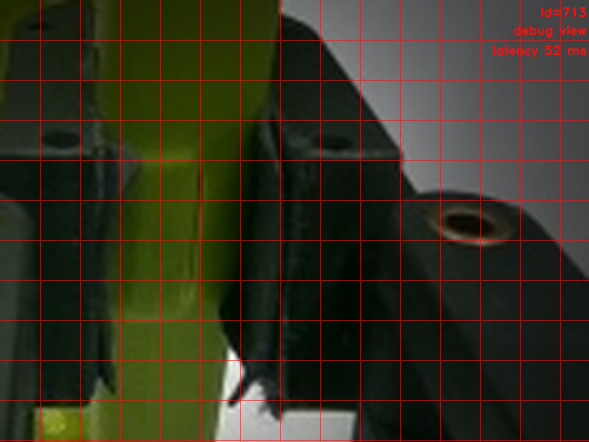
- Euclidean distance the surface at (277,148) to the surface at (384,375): 2 cm
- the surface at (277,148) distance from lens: 9 cm
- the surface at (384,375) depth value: 9 cm
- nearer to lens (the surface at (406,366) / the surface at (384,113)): the surface at (406,366)
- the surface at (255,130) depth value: 9 cm
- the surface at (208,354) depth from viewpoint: 10 cm
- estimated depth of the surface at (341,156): 8 cm
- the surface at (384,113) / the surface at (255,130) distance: 26 cm
